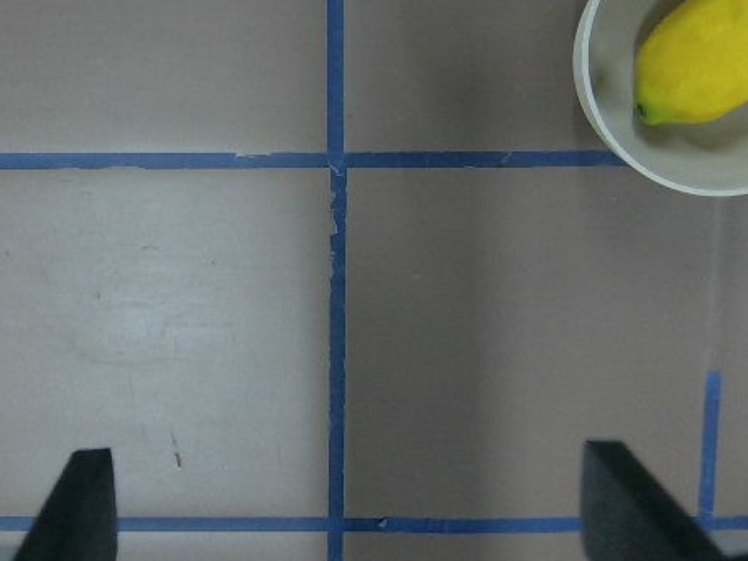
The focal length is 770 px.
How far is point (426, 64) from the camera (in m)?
0.47
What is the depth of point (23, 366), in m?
0.51
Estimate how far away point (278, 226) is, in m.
0.49
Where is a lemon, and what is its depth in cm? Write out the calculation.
Location: (724, 45)
Edge pixels: (682, 3), (739, 104)
Apparent span = √((739 - 682)² + (104 - 3)²) = 116 px
Actual span ≈ 6.6 cm
Depth = focal length × actual span / apparent span = 770 × 6.6 / 116 = 43.8 cm
